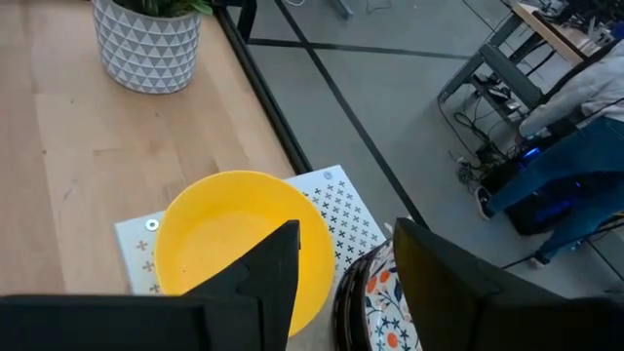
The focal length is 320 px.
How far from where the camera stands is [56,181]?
1.152 ft

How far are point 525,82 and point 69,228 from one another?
8.381 feet

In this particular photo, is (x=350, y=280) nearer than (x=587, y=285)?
Yes

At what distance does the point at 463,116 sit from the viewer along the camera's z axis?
2630 mm

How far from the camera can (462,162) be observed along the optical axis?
2.23 meters

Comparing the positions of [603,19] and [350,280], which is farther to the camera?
[603,19]

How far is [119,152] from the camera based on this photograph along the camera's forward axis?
399 millimetres

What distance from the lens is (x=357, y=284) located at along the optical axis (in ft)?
0.64

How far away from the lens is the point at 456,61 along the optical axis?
3240mm

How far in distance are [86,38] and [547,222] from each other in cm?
234.9

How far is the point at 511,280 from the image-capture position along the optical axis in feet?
0.21

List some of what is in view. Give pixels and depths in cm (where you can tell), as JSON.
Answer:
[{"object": "yellow bowl", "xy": [229, 245], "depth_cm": 24.3}, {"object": "speckled bowl", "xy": [375, 296]}]

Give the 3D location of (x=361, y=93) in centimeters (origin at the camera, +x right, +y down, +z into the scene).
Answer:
(33.7, -60.4, 223.3)

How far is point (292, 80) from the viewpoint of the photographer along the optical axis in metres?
2.00

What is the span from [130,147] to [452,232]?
1792 millimetres

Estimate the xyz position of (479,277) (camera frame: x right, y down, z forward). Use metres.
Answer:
(0.034, 0.021, 0.065)

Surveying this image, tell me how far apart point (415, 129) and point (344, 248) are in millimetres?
2125

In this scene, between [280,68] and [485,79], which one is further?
[485,79]
